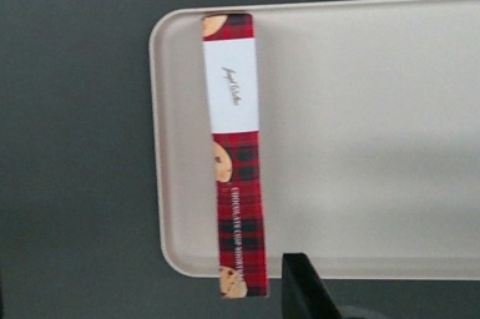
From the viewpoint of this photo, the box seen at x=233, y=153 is 38 centimetres away.
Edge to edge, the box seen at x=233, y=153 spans 4 centimetres.
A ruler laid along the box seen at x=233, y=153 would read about 23 centimetres.
